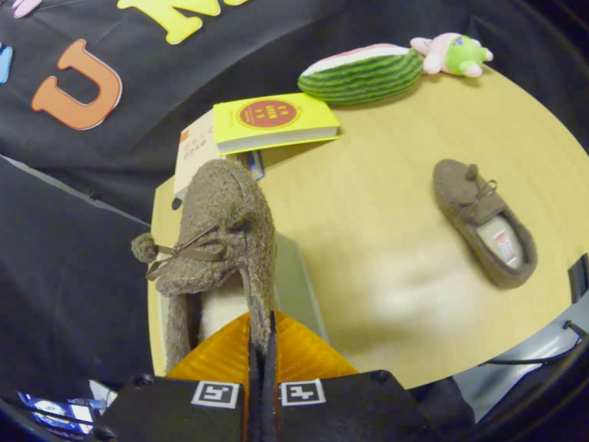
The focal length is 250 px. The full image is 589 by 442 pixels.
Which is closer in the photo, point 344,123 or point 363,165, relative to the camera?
point 363,165

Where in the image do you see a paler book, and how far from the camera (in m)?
[196,154], 0.553 m

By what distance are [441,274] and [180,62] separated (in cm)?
80.5

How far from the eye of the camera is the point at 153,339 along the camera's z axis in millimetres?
523

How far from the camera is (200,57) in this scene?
1.699 ft

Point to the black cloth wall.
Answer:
(11,239)

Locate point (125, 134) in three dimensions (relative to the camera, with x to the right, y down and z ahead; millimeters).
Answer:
(-538, -328, 646)

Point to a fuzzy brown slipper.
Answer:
[220,239]

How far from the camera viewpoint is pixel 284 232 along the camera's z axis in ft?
1.602

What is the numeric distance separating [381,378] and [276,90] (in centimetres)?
78.3

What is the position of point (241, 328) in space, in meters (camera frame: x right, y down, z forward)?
(-0.026, 0.065, 0.120)

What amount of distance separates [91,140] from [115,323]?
33.74 inches

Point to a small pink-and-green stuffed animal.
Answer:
(453, 55)

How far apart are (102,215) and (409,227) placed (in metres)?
1.118

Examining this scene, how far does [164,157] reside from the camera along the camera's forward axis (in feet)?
2.526

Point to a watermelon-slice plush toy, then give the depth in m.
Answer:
(361, 73), 0.417 m

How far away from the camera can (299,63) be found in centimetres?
59.8

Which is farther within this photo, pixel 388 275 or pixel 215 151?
pixel 215 151

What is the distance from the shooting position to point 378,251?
384mm

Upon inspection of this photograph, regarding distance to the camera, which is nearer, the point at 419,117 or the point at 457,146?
the point at 457,146

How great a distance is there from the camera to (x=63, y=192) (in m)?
0.715

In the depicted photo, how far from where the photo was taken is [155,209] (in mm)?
774

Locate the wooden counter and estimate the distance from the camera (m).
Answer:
(375, 239), 0.396 m
